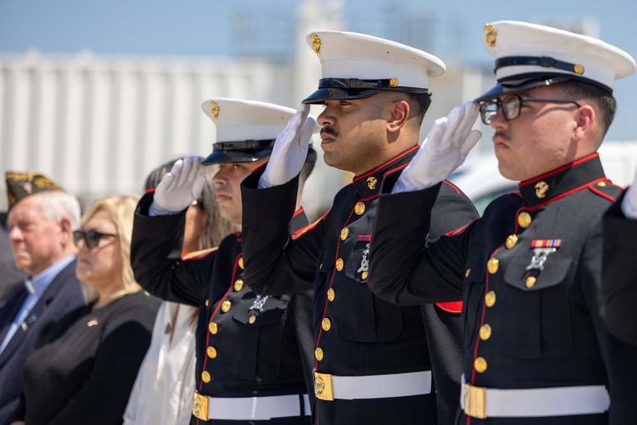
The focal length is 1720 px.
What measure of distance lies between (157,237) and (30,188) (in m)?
3.58

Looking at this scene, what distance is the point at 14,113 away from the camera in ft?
91.0

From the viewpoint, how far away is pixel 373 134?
5312 millimetres

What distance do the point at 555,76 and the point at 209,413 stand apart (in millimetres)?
2608

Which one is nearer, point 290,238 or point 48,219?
point 290,238

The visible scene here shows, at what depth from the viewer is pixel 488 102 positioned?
170 inches

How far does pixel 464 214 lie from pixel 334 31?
0.73 metres

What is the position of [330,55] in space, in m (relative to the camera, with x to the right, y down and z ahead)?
(0.04, -0.50, 5.53)

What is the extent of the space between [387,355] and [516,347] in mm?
1152

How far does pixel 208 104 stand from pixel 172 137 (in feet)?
65.7

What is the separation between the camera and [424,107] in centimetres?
562

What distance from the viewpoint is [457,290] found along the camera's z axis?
469 cm

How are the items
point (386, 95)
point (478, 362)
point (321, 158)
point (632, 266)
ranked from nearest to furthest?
point (632, 266) < point (478, 362) < point (386, 95) < point (321, 158)

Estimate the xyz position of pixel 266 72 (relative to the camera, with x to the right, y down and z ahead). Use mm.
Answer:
(-804, -2159, 26656)

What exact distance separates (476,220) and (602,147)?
5758mm

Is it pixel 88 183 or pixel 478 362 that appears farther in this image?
pixel 88 183

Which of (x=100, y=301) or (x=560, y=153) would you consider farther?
(x=100, y=301)

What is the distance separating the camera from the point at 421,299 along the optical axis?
15.3 ft

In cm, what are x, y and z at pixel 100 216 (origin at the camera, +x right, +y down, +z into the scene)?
(-108, 2, 859)

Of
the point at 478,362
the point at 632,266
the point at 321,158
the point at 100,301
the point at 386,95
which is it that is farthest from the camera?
the point at 321,158

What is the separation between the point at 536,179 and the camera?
4.21 meters

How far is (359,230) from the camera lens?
5.27 meters

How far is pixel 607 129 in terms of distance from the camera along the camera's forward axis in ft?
13.9
